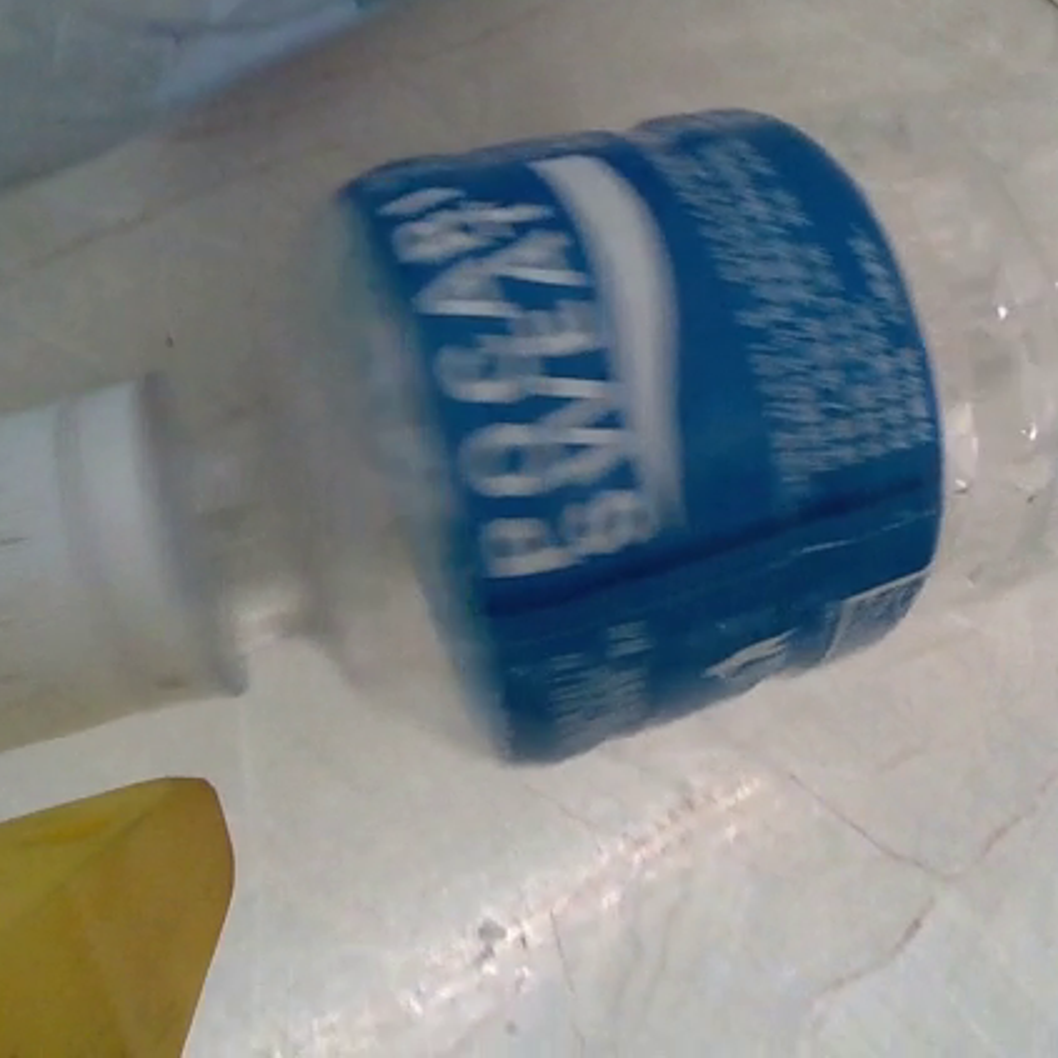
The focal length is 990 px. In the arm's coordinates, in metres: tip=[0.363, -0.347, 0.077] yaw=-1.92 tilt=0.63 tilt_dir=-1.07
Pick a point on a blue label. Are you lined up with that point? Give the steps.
Blue label: pixel (656, 321)
Spot straight below the gripper: (496, 711)
Gap right in the picture ≈ -0.005 m (as if seen from straight overhead; perspective puts the point's pixel right of the landing spot)
Gap up in the picture ≈ 0.047 m
Picture right, in the arm's axes = (cos(yaw), sin(yaw)) = (cos(-1.92), sin(-1.92)) = (-0.342, -0.940)
Picture up, in the arm's axes = (-sin(yaw), cos(yaw)) = (0.940, -0.342)
Move = gap right × picture right + gap up × picture up = -0.005 × (-0.342, -0.940) + 0.047 × (0.940, -0.342) = (0.046, -0.011) m
Goal = tip + move = (0.363, -0.347) + (0.046, -0.011) = (0.409, -0.358) m
Distance to move = √(0.046² + (-0.011)²) = 0.047 m
Lined up (within 0.02 m)? 0.047 ≥ 0.02, so no
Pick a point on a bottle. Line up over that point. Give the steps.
Bottle: pixel (696, 396)
Spot straight below the gripper: (496, 711)
Gap right in the picture ≈ -0.002 m
Gap up in the picture ≈ 0.041 m
Picture right, in the arm's axes = (cos(yaw), sin(yaw)) = (cos(-1.92), sin(-1.92)) = (-0.342, -0.940)
Picture up, in the arm's axes = (-sin(yaw), cos(yaw)) = (0.940, -0.342)
Move = gap right × picture right + gap up × picture up = -0.002 × (-0.342, -0.940) + 0.041 × (0.940, -0.342) = (0.039, -0.012) m
Goal = tip + move = (0.363, -0.347) + (0.039, -0.012) = (0.402, -0.359) m
Distance to move = √(0.039² + (-0.012)²) = 0.041 m
Already lined up (within 0.02 m)? 0.041 ≥ 0.02, so no
